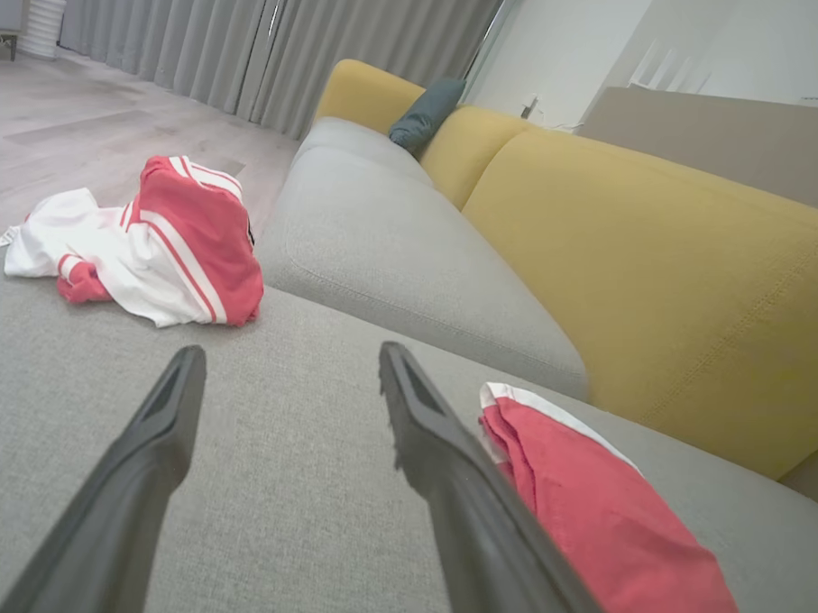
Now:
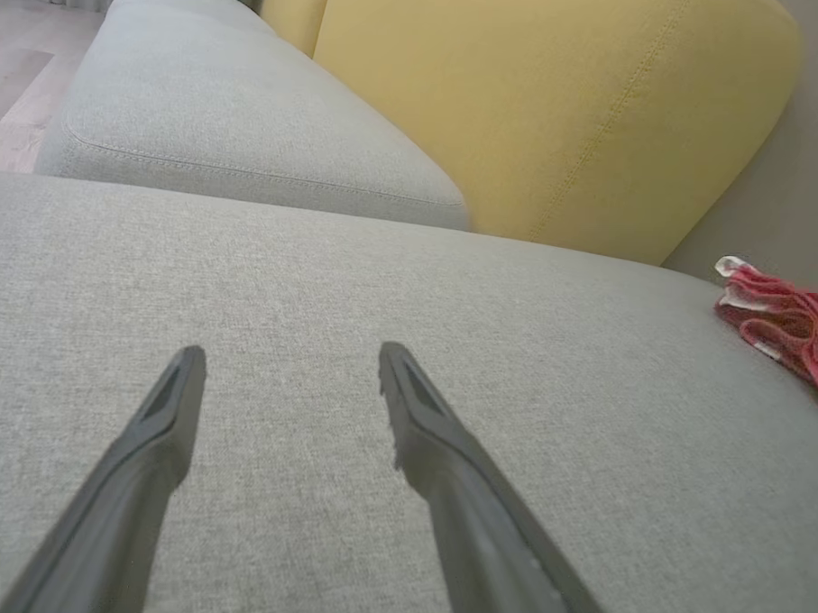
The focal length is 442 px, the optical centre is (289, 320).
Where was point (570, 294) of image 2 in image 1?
[661, 476]
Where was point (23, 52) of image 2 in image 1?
[224, 159]
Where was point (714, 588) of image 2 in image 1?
out of view
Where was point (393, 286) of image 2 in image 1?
hidden
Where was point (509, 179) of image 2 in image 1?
[630, 364]
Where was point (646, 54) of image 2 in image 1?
[770, 290]
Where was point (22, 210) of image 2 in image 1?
[288, 320]
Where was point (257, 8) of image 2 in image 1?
[419, 157]
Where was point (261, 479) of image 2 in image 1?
[430, 518]
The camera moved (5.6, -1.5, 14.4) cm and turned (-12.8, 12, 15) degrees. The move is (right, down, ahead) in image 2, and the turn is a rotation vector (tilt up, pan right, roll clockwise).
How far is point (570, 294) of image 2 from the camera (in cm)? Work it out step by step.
In image 1: (661, 476)
Lens distortion: too large to triangulate
Depth by eye ~ 32.7 cm
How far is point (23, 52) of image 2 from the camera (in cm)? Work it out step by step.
In image 1: (224, 159)
Lens distortion: too large to triangulate
Depth by eye ~ 179.7 cm
